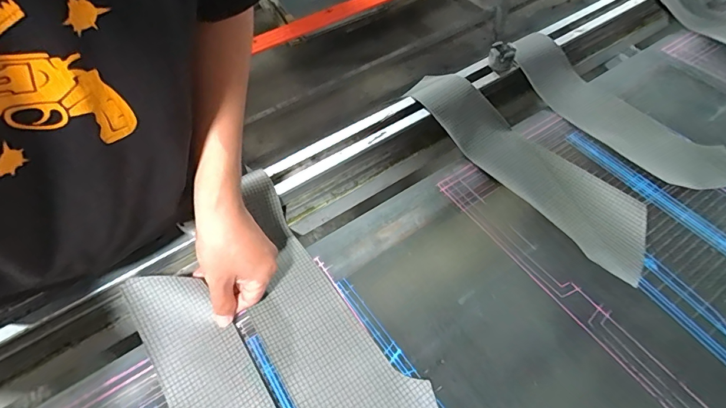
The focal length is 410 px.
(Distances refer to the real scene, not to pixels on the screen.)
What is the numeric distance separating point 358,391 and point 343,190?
255mm

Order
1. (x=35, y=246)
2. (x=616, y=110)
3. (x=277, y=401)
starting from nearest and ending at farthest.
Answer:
1. (x=35, y=246)
2. (x=277, y=401)
3. (x=616, y=110)

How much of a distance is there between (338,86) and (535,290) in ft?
5.39

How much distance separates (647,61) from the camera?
2.451 ft

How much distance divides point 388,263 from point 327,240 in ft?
0.27

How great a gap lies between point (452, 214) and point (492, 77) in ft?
0.81

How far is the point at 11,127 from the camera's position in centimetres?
22.4

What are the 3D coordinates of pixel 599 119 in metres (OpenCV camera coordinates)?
(0.374, -0.134, 0.646)

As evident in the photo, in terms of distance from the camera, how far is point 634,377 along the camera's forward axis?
41.5 centimetres

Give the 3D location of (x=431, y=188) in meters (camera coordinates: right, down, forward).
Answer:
(0.094, -0.020, 0.557)

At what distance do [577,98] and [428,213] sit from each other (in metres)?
0.35

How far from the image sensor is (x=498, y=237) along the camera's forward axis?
0.51m

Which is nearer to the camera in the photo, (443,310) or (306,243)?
(443,310)

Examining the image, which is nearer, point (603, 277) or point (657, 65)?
point (603, 277)

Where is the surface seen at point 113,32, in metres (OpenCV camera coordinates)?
(-0.141, -0.096, 0.230)

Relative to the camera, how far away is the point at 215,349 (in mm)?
438

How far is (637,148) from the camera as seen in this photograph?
0.60m

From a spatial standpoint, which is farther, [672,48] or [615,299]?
[672,48]

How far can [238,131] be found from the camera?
39.4cm

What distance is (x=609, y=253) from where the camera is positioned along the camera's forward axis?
48.1 centimetres

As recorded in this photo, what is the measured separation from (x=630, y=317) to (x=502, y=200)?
0.19 meters

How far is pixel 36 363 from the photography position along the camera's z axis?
0.44 m

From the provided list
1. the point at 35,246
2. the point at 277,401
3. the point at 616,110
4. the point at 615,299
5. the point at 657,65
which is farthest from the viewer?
the point at 657,65
